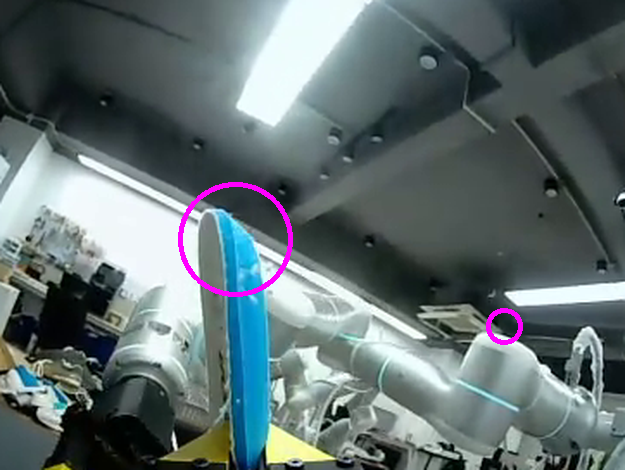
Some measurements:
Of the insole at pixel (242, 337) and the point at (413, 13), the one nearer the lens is the insole at pixel (242, 337).
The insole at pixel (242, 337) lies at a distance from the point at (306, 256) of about 4.98 m.
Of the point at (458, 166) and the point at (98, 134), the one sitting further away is the point at (98, 134).
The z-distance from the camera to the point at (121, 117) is 4.40 m.
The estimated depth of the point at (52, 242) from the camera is 4.03 m.
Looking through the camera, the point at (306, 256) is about 5.06 m away.
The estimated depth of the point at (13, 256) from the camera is 3.51 m.
